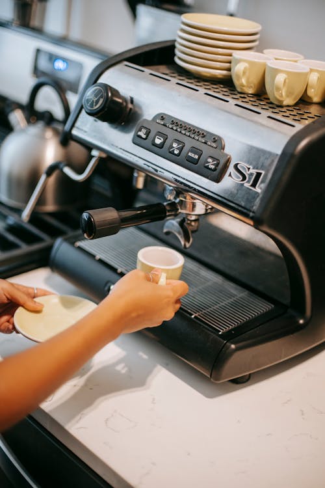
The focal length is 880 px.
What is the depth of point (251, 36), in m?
1.289
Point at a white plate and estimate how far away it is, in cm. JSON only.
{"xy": [51, 316], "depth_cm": 126.3}
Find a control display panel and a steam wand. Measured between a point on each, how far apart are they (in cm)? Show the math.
Control display panel: at (183, 146), depth ≈ 119.8 cm
Steam wand: at (65, 172), depth ≈ 138.6 cm
Difference across the image ≈ 18.2 cm
Depth difference = 138.6 - 119.8 = 18.8 cm
Total distance = sqrt(difference across the image^2 + depth difference^2) = sqrt(18.2^2 + 18.8^2) = 26.2 cm
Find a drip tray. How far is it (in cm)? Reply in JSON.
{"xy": [197, 276], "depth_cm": 136.8}
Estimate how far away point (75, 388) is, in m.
1.227
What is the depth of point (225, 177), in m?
1.162
